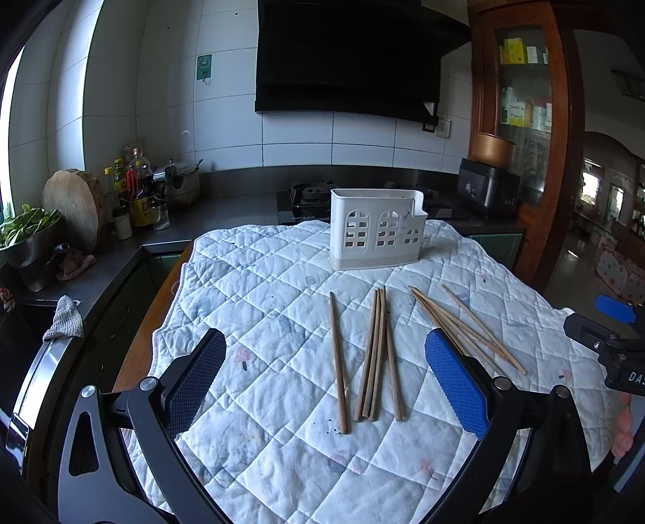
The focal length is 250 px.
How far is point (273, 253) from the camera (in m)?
0.532
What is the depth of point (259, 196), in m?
1.051
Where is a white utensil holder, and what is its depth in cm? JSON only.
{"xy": [377, 226], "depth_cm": 44.5}
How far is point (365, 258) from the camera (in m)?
0.476
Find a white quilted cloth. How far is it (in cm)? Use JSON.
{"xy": [265, 446], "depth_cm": 18.4}
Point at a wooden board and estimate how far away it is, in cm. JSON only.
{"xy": [135, 368], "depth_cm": 24.7}
